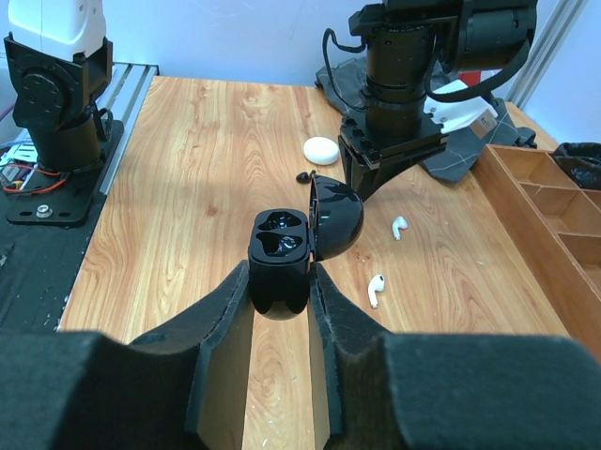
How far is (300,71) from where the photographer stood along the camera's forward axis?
684mm

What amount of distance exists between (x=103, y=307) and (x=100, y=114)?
0.259 m

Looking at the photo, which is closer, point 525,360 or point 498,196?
point 525,360

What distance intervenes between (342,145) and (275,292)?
1.049 ft

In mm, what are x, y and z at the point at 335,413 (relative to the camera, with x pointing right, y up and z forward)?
(6, -32, 61)

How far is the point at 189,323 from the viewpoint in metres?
0.084

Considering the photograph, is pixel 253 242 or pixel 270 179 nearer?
pixel 253 242

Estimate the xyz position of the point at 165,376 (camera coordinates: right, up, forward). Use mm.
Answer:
(-17, -20, 48)

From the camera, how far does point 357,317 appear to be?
0.090 metres

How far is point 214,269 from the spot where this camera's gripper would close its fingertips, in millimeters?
215

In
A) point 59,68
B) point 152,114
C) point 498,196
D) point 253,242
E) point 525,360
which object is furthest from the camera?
point 152,114

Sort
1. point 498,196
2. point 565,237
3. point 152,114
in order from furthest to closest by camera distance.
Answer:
point 152,114
point 498,196
point 565,237

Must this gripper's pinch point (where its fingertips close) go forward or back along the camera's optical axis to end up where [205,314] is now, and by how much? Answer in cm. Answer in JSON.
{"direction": "back", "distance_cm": 5.8}

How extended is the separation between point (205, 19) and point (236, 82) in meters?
0.111

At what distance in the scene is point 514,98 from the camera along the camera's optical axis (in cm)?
76.6

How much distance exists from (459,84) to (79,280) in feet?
1.395

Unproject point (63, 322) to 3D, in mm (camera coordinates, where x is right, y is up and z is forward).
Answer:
(-189, -80, 292)

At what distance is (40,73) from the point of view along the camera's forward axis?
0.316 meters

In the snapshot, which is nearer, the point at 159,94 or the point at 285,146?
the point at 285,146

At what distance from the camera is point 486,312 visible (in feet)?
1.164

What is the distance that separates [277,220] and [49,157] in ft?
1.179

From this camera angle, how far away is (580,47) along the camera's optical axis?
25.17 inches

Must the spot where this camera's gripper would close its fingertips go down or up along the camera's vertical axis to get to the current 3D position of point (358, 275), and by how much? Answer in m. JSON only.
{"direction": "down", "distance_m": 0.034}

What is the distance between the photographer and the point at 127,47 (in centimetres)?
62.7

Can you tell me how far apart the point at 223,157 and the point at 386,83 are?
243 mm

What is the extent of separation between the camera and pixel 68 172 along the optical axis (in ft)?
1.306

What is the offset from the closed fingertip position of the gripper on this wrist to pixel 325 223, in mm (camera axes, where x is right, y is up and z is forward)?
(15, 19, -32)
